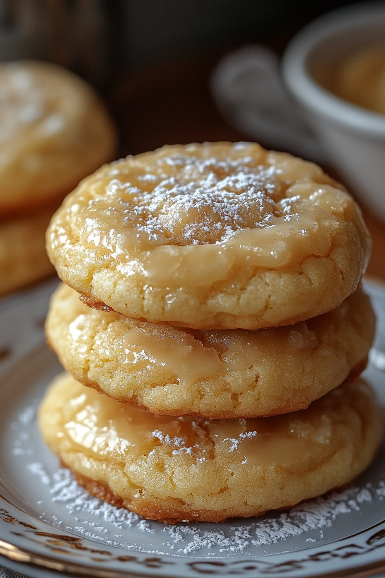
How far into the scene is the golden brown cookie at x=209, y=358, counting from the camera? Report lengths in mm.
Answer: 238 millimeters
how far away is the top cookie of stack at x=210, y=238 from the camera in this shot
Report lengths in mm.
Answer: 239 millimeters
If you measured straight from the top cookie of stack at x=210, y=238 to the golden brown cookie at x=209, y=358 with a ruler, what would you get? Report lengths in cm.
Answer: 2.7 centimeters
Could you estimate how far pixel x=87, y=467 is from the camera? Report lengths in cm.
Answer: 25.5 centimeters
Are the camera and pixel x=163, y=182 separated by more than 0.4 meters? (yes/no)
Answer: No
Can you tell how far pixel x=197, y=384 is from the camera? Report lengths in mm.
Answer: 236 millimeters
